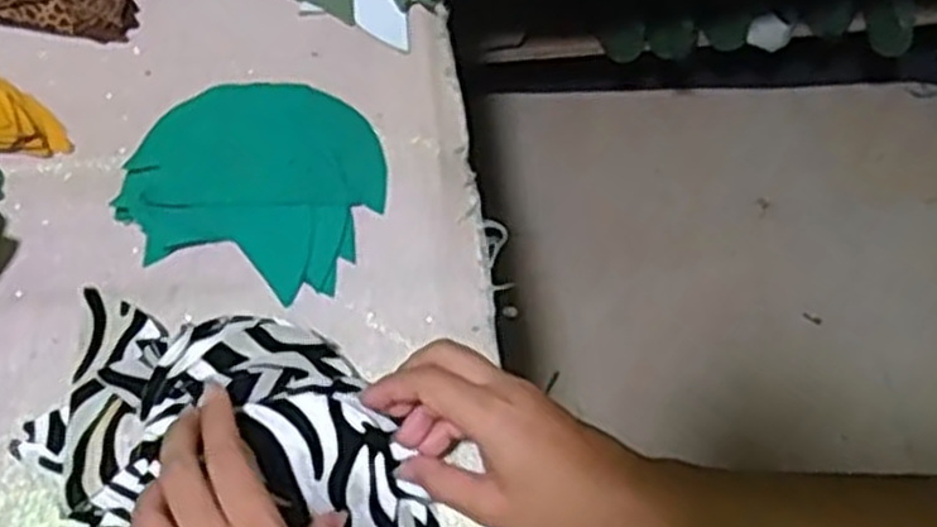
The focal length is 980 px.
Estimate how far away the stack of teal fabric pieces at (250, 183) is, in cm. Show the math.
Endpoints: (112, 203), (387, 201)
Physical size ≈ 15.7 cm
Size in the image = √((387 - 112)² + (203 - 201)²) = 275 px
Distance = focal length · physical size / size in the image = 980 · 15.7 / 275 = 55.9 cm
